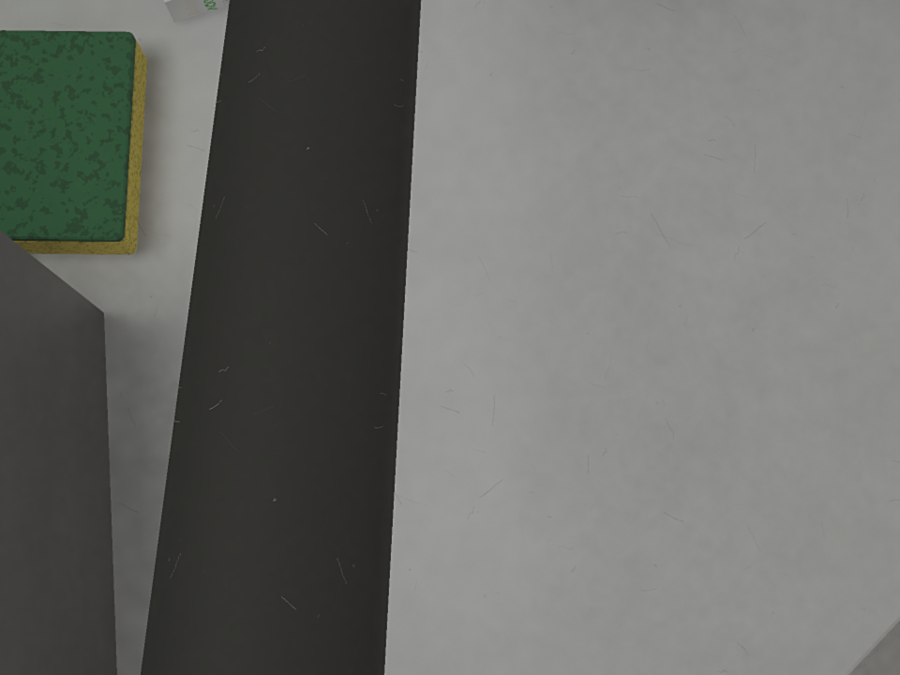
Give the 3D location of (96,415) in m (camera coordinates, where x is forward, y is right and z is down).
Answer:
(0.620, -0.169, 0.037)

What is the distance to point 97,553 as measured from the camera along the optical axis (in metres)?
0.603

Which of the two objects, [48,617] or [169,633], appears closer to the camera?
[169,633]

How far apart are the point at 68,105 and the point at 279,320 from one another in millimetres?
439

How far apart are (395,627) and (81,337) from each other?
20.3 centimetres

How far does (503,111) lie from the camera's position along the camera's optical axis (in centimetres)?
67.3

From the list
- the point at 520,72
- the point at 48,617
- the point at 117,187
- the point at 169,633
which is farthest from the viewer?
the point at 520,72

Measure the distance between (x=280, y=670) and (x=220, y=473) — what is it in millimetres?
37

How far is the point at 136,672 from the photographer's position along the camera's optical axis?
24.40 inches

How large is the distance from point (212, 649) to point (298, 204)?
0.284 ft

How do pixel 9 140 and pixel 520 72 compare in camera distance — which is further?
pixel 520 72

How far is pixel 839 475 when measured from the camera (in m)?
0.639

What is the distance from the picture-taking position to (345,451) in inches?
9.31

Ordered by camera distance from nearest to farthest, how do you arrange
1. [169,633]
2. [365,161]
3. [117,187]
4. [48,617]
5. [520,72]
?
[169,633] < [365,161] < [48,617] < [117,187] < [520,72]

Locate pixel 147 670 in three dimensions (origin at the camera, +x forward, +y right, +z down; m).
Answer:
(0.226, -0.053, 0.058)

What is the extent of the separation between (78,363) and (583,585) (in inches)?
10.29

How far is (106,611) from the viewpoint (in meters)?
0.609

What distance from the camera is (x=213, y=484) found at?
23.2 centimetres

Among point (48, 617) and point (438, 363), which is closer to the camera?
point (48, 617)

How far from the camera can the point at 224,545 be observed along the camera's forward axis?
8.86 inches

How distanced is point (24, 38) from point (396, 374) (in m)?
0.462

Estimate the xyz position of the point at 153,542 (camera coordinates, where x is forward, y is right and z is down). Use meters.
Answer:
(0.631, -0.144, 0.100)

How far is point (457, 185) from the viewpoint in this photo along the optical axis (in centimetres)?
66.5
